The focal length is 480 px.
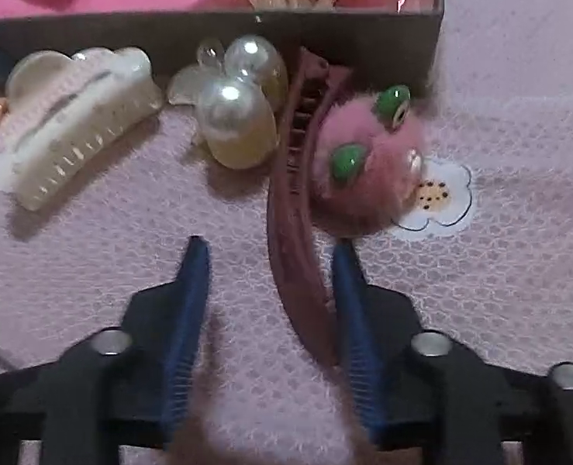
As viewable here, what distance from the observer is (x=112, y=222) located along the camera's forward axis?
165 millimetres

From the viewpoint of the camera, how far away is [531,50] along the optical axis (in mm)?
176

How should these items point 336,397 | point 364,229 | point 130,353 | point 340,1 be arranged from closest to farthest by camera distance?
1. point 130,353
2. point 336,397
3. point 364,229
4. point 340,1

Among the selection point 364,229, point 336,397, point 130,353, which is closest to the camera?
point 130,353

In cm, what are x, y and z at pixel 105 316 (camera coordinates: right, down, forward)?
(-5.9, 3.0, 14.8)

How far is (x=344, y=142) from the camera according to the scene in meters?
0.139

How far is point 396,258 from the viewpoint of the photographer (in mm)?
146

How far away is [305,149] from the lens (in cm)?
14.0

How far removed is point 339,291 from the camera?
109 millimetres

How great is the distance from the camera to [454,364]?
7.7 centimetres

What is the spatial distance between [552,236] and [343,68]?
91 millimetres

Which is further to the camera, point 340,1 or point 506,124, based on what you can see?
point 340,1

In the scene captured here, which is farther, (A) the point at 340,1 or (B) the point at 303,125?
(A) the point at 340,1

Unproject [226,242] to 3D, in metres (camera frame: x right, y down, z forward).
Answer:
(-0.020, 0.004, 0.157)

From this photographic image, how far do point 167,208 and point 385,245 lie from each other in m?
0.076

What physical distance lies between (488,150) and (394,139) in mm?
45

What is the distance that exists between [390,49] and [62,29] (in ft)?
0.443

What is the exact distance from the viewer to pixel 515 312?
0.130 metres

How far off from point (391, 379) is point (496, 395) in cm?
1.9

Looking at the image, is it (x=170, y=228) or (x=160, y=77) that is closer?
(x=170, y=228)

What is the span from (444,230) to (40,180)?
0.469ft

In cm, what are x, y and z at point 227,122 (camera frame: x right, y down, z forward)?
(-1.9, -3.5, 14.9)

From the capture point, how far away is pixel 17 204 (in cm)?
17.1
